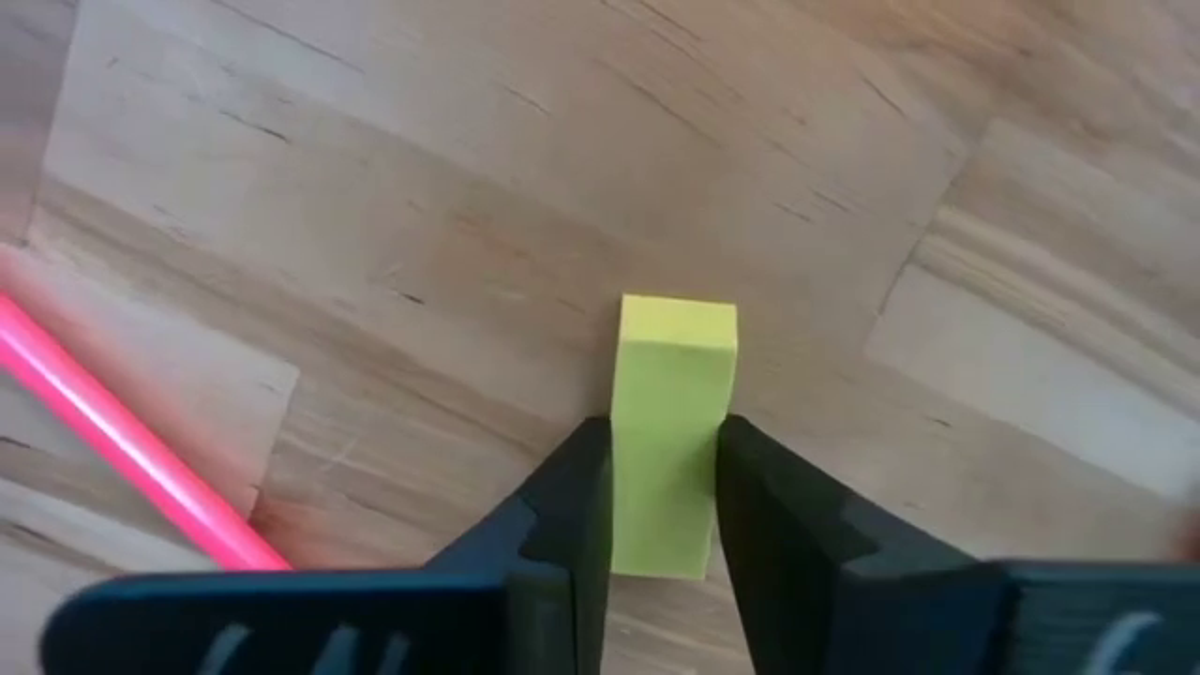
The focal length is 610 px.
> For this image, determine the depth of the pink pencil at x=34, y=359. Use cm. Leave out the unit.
9.9
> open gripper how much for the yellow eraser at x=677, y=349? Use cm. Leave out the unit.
1.6
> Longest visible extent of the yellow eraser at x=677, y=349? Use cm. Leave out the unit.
4.7
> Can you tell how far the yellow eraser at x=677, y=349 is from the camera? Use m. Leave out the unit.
0.093
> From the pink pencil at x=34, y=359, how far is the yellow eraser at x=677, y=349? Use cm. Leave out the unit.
10.5
